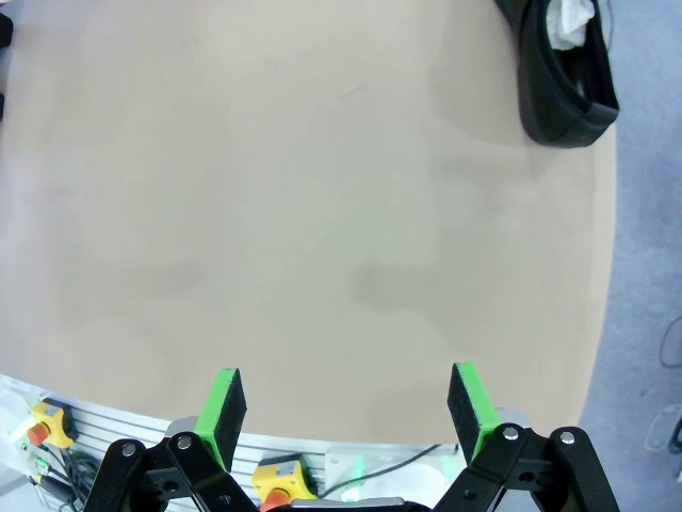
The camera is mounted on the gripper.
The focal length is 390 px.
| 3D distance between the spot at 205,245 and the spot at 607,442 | 174.4 centimeters. |
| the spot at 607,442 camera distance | 125.2 centimeters. |
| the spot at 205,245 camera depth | 35.5 centimeters. |
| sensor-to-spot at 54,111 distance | 34.7 centimeters. |
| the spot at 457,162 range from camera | 32.0 centimeters. |
